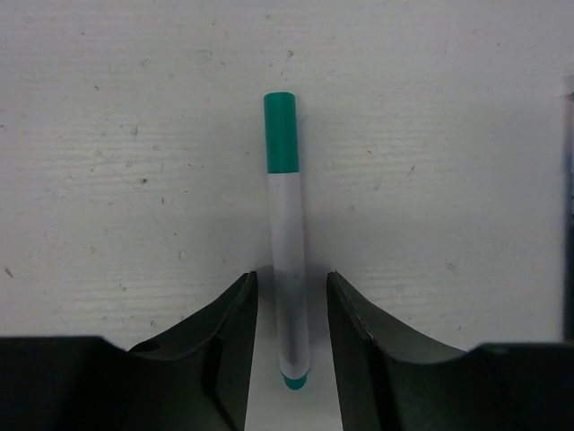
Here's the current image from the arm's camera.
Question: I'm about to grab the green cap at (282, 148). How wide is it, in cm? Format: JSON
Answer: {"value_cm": 1.2}

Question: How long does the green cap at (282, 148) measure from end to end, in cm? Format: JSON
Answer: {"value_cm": 3.1}

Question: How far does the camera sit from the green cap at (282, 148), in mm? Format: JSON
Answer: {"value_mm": 138}

